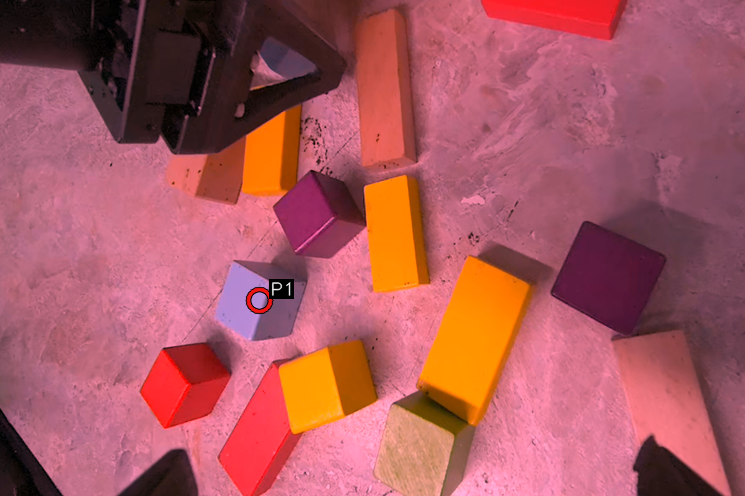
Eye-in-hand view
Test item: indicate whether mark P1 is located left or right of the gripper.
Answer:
left
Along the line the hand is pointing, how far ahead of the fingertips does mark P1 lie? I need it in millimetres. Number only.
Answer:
118
